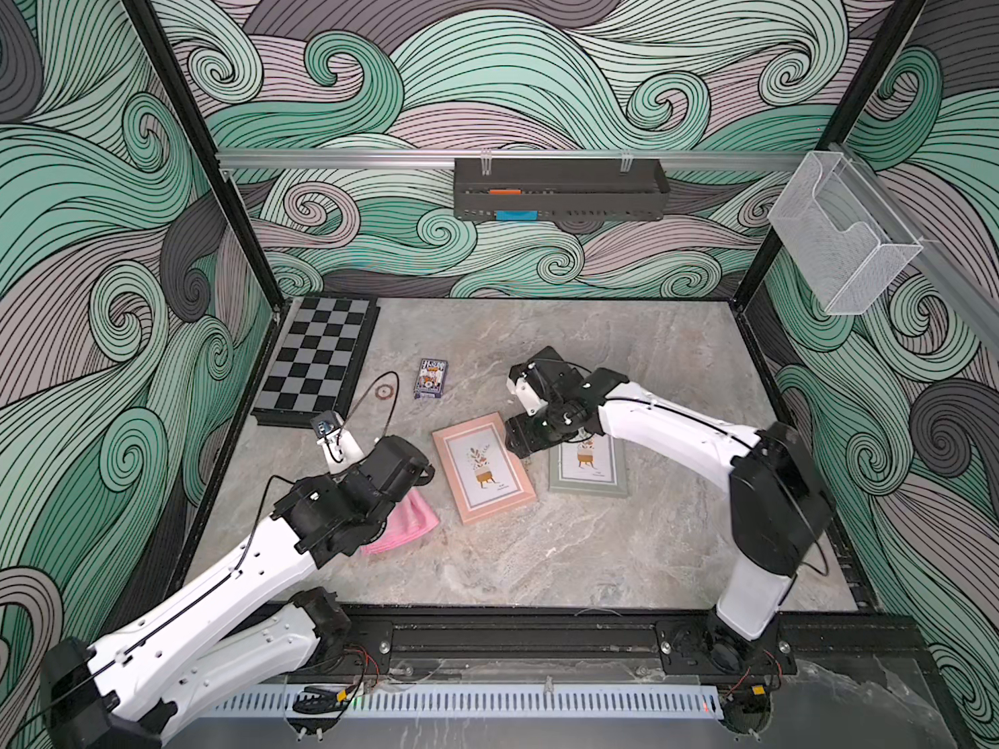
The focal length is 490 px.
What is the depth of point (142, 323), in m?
0.793
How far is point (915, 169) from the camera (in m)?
0.776
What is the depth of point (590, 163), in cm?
95.9
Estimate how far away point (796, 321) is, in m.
1.070
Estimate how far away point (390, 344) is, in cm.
114.6
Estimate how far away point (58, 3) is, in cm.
64.5
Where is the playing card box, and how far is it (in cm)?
(429, 384), 105.1 cm
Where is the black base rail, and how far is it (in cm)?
(372, 643), 74.6 cm
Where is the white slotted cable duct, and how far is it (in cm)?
(257, 704), 70.7 cm
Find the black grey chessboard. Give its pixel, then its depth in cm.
(322, 339), 111.0 cm
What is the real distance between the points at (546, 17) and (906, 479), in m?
0.956
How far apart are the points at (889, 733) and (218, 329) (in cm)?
131.9
